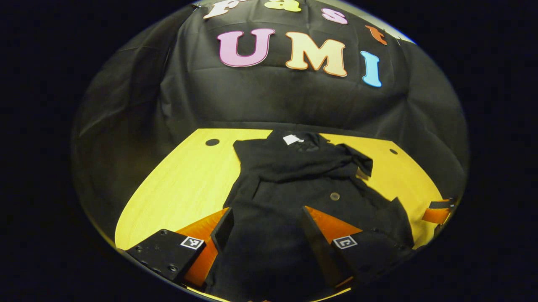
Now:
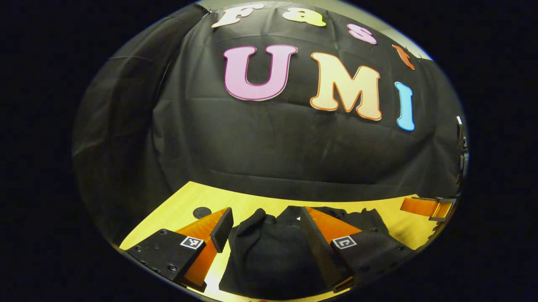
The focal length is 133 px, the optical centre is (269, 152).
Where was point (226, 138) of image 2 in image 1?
[225, 95]
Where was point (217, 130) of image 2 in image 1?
[217, 90]
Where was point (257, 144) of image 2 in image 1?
[248, 97]
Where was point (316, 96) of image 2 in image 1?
[290, 60]
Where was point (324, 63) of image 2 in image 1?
[296, 38]
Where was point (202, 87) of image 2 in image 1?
[202, 61]
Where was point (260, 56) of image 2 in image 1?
[247, 37]
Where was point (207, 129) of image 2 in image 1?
[209, 91]
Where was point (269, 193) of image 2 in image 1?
hidden
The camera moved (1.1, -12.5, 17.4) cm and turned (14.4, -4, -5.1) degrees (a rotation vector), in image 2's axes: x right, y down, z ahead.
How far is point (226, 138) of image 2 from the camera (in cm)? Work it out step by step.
Same point in image 1: (225, 95)
Lens distortion: too large to triangulate
Depth ~ 50.5 cm
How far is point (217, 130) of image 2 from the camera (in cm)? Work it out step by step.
Same point in image 1: (217, 90)
Lens distortion: too large to triangulate
Depth ~ 50.1 cm
